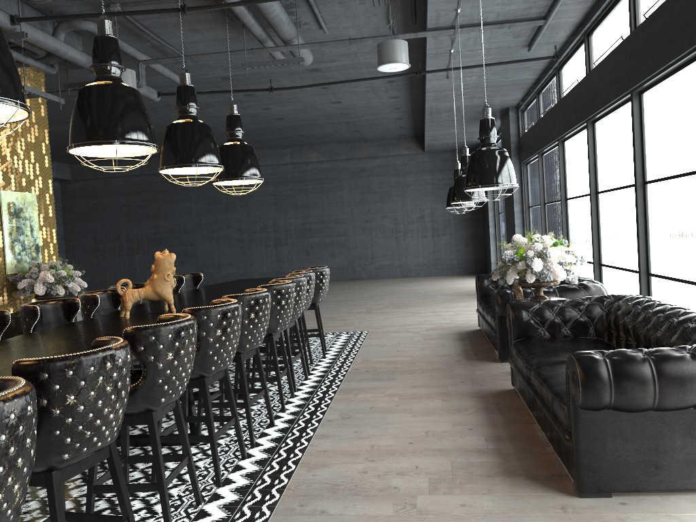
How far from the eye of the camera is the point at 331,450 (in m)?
4.13

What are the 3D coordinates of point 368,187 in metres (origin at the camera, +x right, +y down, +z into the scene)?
(0.65, -2.10, 18.89)

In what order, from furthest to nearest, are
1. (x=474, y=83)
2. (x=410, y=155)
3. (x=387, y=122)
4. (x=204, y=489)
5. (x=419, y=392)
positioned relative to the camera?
(x=410, y=155) → (x=387, y=122) → (x=474, y=83) → (x=419, y=392) → (x=204, y=489)

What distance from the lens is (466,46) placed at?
7841 mm

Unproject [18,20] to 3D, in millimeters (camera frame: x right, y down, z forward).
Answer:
(-3021, -2144, 5517)

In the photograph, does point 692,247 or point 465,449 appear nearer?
point 465,449

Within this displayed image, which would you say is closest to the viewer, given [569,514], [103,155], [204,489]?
[569,514]

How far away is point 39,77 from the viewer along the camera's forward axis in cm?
863

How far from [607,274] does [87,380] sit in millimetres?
6288

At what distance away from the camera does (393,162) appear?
18.8 metres

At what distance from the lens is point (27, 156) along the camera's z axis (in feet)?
27.2

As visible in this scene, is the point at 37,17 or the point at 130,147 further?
the point at 37,17

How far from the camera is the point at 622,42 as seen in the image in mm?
5825

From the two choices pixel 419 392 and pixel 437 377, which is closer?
pixel 419 392

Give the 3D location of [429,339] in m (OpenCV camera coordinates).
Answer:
(1.10, 1.13, 8.07)

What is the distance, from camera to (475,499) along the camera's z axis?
327cm

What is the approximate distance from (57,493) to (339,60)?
8.75 m

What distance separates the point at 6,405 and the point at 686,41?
4.87 m

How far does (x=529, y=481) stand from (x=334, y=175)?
16.1m

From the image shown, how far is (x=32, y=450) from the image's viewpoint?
179 cm

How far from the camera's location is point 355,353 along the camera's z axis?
7.40 metres

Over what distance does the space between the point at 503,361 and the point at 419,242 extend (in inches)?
489

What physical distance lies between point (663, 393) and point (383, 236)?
15970 mm
